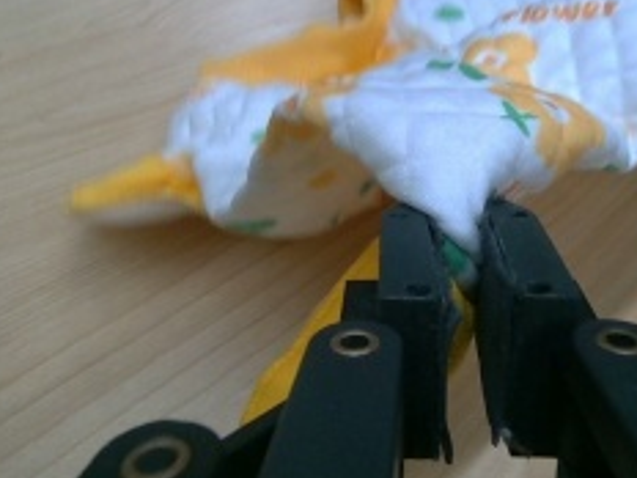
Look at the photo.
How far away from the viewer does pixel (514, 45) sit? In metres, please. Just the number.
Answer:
0.159
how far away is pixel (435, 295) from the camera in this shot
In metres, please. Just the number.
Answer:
0.077
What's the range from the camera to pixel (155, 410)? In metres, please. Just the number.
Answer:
0.190
